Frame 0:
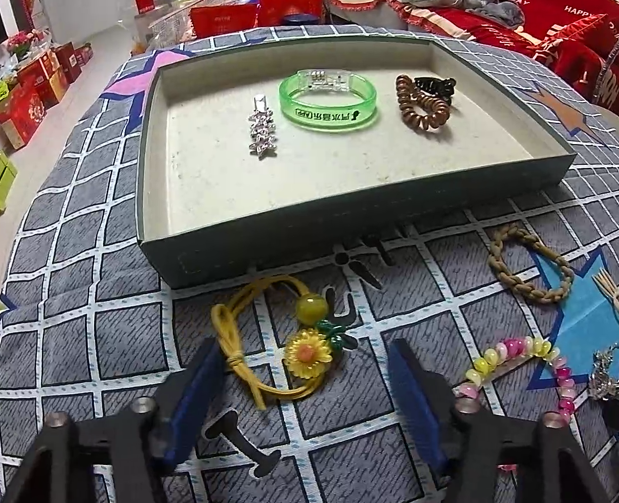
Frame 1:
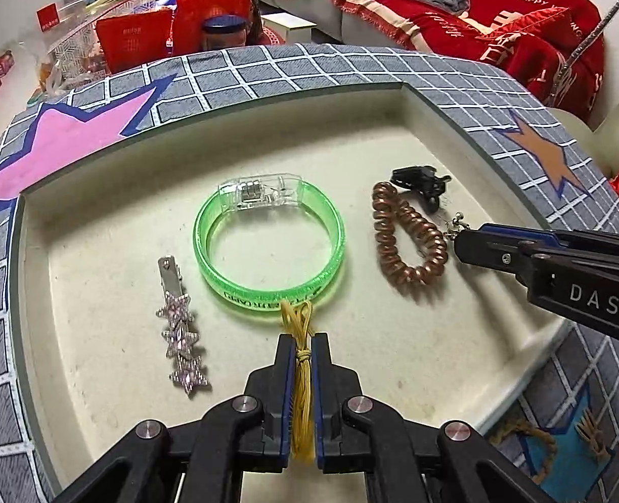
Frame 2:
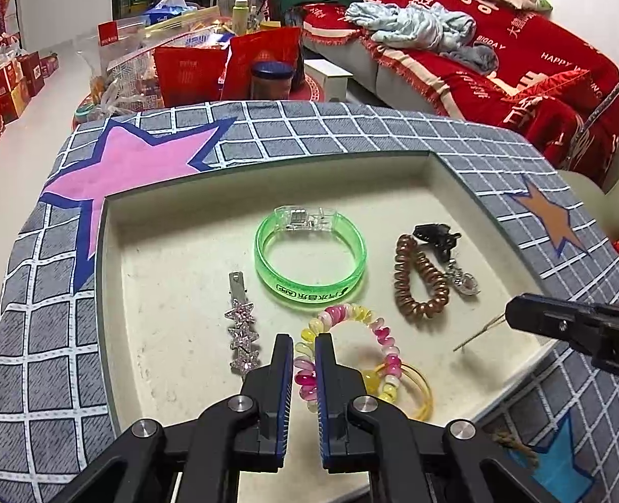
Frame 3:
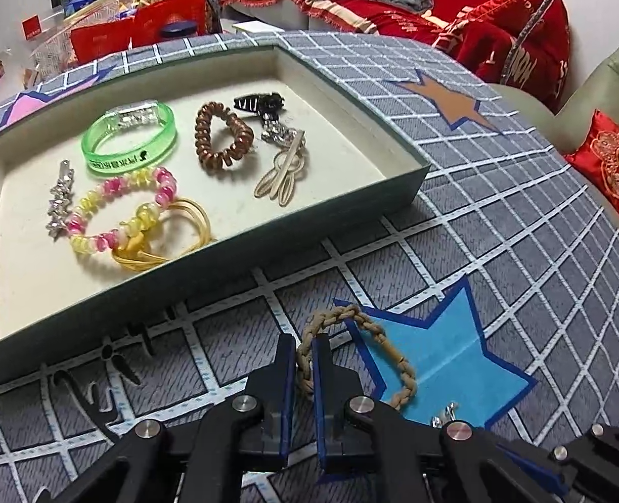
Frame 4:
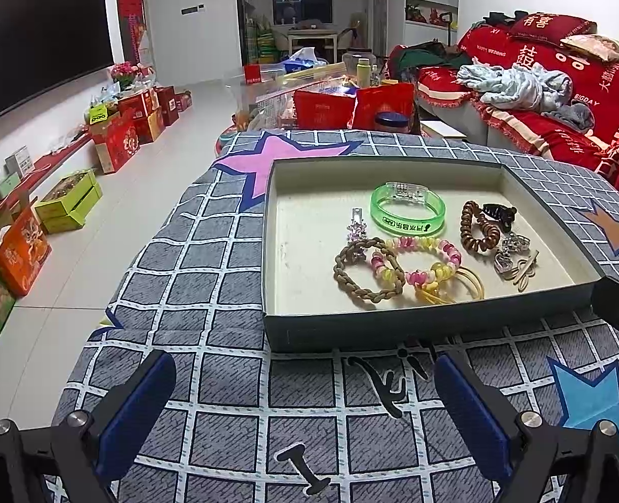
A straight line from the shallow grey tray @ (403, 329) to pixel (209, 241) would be 18.4 centimetres long.
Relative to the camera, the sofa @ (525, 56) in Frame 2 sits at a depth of 107.5 centimetres.
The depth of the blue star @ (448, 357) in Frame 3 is 14.6 centimetres.
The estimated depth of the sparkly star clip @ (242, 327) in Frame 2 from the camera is 16.5 centimetres.
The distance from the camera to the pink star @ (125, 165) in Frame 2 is 25.3 centimetres.
